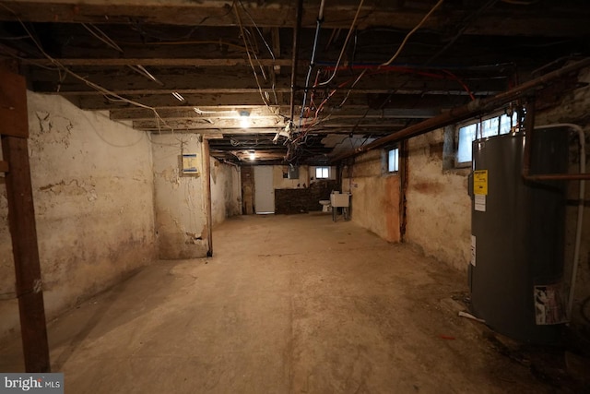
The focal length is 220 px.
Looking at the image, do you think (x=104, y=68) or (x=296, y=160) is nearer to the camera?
(x=104, y=68)

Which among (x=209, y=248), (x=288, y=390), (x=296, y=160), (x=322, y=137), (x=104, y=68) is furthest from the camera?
(x=296, y=160)

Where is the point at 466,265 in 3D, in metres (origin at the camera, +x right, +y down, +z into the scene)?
(1.98, 0.79, 2.51)

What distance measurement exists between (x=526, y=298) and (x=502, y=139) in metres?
1.07

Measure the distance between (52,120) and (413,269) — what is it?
13.6ft

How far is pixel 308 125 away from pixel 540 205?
2435mm

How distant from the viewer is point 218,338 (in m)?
1.64

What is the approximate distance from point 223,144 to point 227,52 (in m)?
3.60

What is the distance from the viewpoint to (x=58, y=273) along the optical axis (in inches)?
78.4

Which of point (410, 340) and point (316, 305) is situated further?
point (316, 305)

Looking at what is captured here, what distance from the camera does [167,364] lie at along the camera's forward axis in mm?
1406

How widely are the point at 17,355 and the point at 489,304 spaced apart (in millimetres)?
3374

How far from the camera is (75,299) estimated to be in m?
2.13

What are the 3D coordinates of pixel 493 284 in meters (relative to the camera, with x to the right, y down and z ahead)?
(1.44, 0.63, 1.57)

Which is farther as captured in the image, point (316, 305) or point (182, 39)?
point (316, 305)

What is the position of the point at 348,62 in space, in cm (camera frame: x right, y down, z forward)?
(38, -95, 154)

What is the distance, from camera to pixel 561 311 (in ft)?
4.72

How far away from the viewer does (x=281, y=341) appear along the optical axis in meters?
1.58

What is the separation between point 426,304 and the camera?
201cm

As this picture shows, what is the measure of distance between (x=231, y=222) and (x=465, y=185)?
5.85 m

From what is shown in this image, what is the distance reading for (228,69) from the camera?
1.92 meters

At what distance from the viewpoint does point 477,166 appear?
66.4 inches

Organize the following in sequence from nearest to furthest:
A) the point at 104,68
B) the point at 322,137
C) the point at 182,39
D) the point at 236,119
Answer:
the point at 182,39
the point at 104,68
the point at 236,119
the point at 322,137
